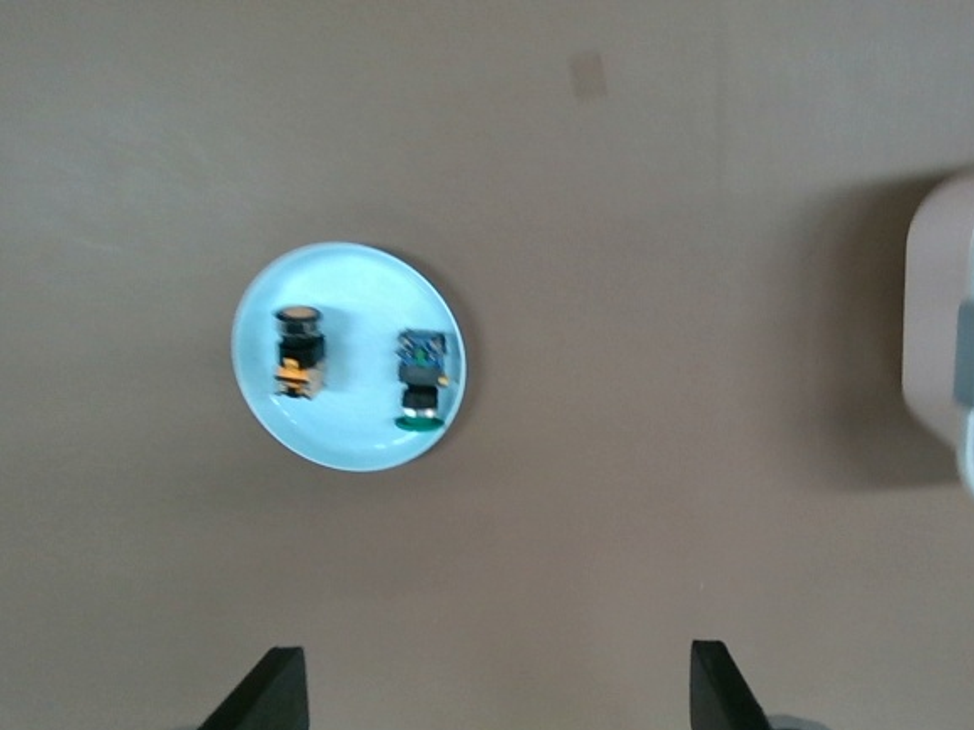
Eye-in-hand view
### Which is farther from the fingertips of the gripper in this image, the toy figurine located at column 422, row 376 or the plate located at column 354, row 442?
A: the toy figurine B: the plate
B

### Hey, is the orange switch located at column 299, row 351 off to the left of your fingertips?
A: No B: Yes
B

